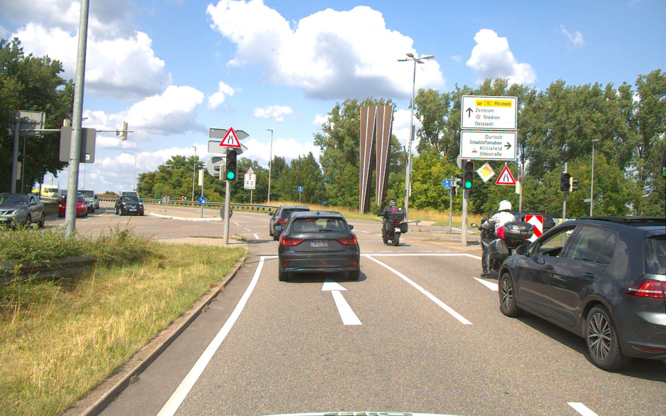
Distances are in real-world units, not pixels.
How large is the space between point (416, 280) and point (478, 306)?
298 cm

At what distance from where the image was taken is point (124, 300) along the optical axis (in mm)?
7769

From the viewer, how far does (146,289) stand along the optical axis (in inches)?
354

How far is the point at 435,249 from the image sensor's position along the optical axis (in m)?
20.0

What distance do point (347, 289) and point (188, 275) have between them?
3.11m

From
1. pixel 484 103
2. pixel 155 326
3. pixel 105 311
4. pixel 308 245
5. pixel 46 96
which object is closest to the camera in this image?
pixel 155 326

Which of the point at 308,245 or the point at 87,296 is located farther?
the point at 308,245

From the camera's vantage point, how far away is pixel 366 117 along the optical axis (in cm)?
6425

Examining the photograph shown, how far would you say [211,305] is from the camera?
8.83 meters

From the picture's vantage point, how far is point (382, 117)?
63430 mm

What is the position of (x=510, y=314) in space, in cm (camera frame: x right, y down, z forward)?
(251, 153, 819)

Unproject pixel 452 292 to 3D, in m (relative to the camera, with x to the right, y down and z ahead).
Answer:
(2.05, 1.52, 10.10)

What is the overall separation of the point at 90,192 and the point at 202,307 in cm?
4710

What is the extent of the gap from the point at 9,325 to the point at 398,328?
4353 mm

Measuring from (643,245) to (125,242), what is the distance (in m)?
9.91

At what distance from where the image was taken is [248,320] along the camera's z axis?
7615 millimetres

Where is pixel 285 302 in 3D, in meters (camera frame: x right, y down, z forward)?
(-0.86, 1.52, 9.09)

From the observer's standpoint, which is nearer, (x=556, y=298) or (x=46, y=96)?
(x=556, y=298)

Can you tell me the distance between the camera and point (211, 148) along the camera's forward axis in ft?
69.7

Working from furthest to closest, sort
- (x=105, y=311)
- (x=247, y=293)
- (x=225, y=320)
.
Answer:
(x=247, y=293)
(x=225, y=320)
(x=105, y=311)

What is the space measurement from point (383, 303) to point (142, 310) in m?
3.69

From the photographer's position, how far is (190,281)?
10110 mm

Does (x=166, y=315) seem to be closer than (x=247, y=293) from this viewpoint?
Yes
